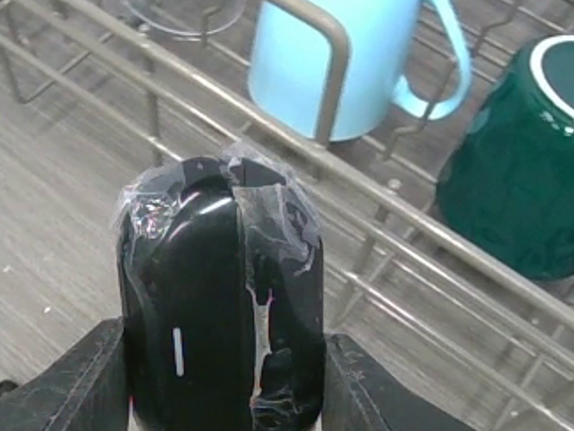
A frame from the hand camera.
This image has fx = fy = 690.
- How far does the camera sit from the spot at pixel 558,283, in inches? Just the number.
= 14.9
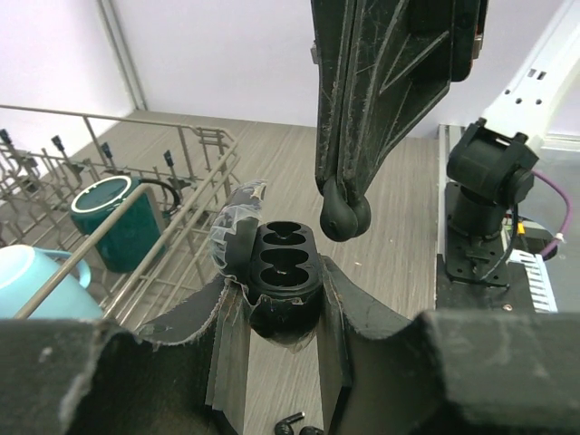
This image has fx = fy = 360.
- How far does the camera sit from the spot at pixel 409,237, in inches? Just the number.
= 19.3
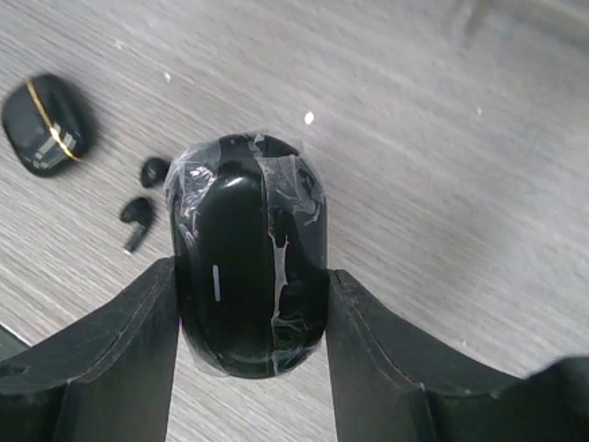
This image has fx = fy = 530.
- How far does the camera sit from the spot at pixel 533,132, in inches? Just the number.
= 9.9
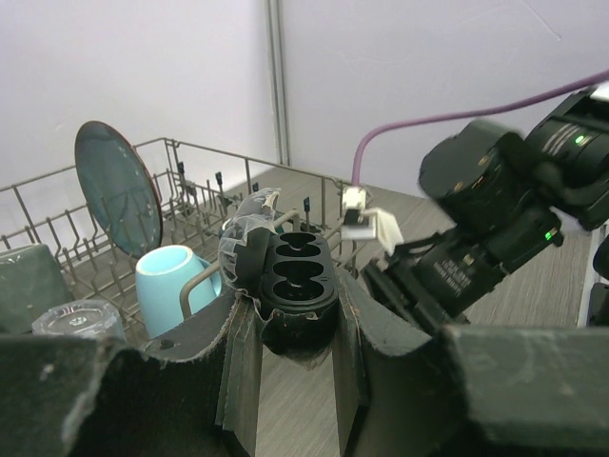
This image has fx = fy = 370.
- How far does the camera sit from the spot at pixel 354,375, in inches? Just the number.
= 2.7
